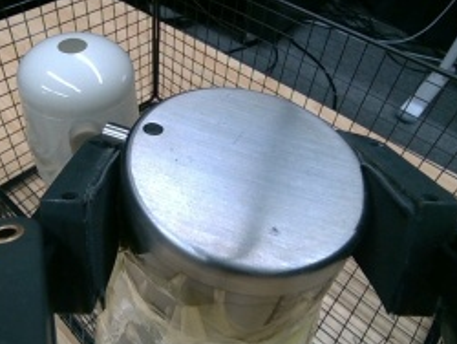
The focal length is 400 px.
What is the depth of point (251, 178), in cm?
7.1
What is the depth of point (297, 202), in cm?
6.8
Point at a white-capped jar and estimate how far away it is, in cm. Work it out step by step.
Pixel: (75, 68)
Edge pixels: (24, 114), (134, 94)
Apparent size = √((134 − 24)² + (114 − 94)²) = 112 px
True size ≈ 5.4 cm
Distance from the camera = focal length × true size ÷ apparent size = 400 × 5.4 ÷ 112 = 19.3 cm
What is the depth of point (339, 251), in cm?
6.3
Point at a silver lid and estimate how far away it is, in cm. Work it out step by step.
Pixel: (245, 191)
Edge pixels: (127, 191), (362, 191)
Apparent size = 362 − 127 = 235 px
True size ≈ 4.2 cm
Distance from the camera = focal length × true size ÷ apparent size = 400 × 4.2 ÷ 235 = 7.1 cm
